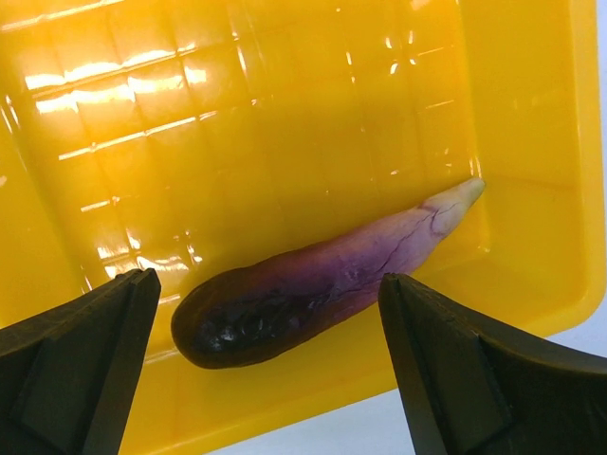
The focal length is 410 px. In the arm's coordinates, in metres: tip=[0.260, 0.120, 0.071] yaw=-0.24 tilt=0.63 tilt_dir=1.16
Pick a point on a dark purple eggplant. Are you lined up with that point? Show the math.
Dark purple eggplant: at (267, 303)
Spot straight below the gripper: (253, 231)
Gap right in the image ≈ 0.004 m
Gap up in the image ≈ -0.023 m
Image right, in the arm's axes = (cos(yaw), sin(yaw)) = (cos(-0.24), sin(-0.24)) = (0.971, -0.238)
Image up, in the arm's axes = (-sin(yaw), cos(yaw)) = (0.238, 0.971)
Move = gap right × image right + gap up × image up = 0.004 × (0.971, -0.238) + (-0.023) × (0.238, 0.971) = (-0.002, -0.023) m
New position = tip + move = (0.260, 0.120) + (-0.002, -0.023) = (0.258, 0.097) m
Length of the move = √((-0.002)² + (-0.023)²) = 0.023 m
Lined up (within 0.02 m)? 0.023 ≥ 0.02, so no
